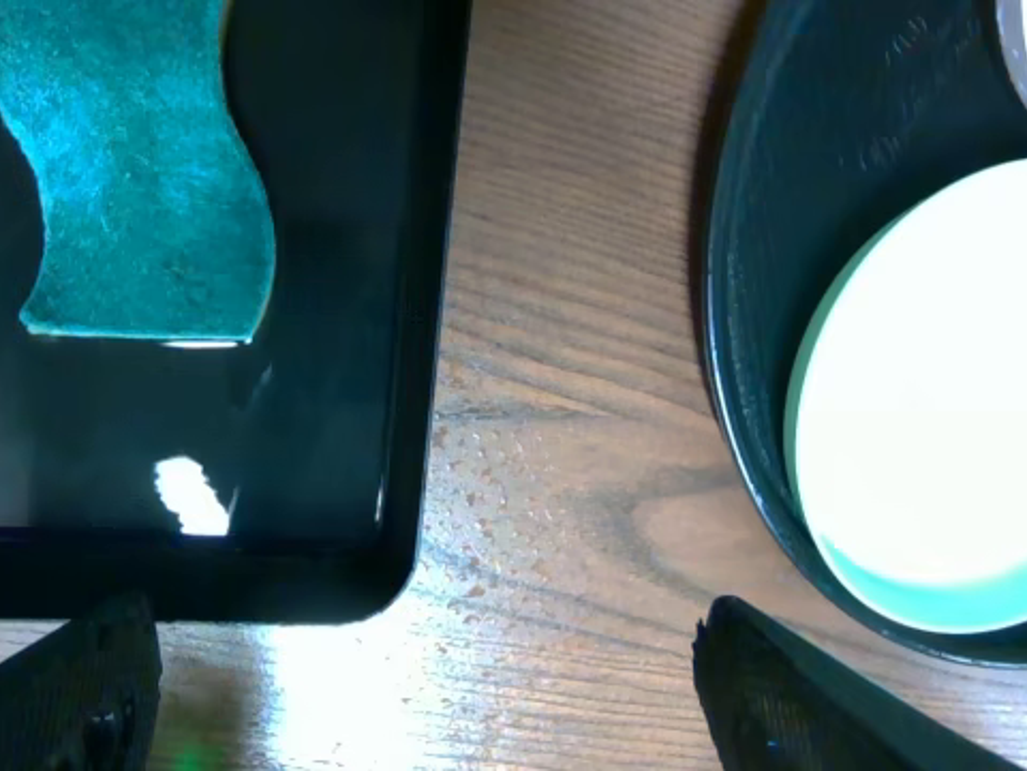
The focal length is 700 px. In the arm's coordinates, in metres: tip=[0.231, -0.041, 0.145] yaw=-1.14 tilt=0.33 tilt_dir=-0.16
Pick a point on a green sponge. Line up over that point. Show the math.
Green sponge: at (97, 67)
Where the gripper would land: (345, 402)
Gap right in the picture ≈ -0.068 m
Gap up in the picture ≈ 0.102 m
Picture right, in the arm's axes = (cos(yaw), sin(yaw)) = (cos(-1.14), sin(-1.14)) = (0.418, -0.909)
Picture up, in the arm's axes = (-sin(yaw), cos(yaw)) = (0.909, 0.418)
Move = gap right × picture right + gap up × picture up = -0.068 × (0.418, -0.909) + 0.102 × (0.909, 0.418) = (0.064, 0.104) m
Target = tip + move = (0.231, -0.041) + (0.064, 0.104) = (0.295, 0.063) m
Distance to move = √(0.064² + 0.104²) = 0.122 m
Lined up to begin with (within 0.02 m)? 0.122 ≥ 0.02, so no
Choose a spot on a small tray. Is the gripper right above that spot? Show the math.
Small tray: at (878, 110)
Where the gripper would land: (345, 402)
Gap right in the picture ≈ 0.196 m
Gap up in the picture ≈ 0.105 m
Picture right, in the arm's axes = (cos(yaw), sin(yaw)) = (cos(-1.14), sin(-1.14)) = (0.418, -0.909)
Picture up, in the arm's axes = (-sin(yaw), cos(yaw)) = (0.909, 0.418)
Move = gap right × picture right + gap up × picture up = 0.196 × (0.418, -0.909) + 0.105 × (0.909, 0.418) = (0.177, -0.134) m
Target = tip + move = (0.231, -0.041) + (0.177, -0.134) = (0.408, -0.175) m
Distance to move = √(0.177² + (-0.134)²) = 0.222 m
Lined up (within 0.02 m)? 0.222 ≥ 0.02, so no
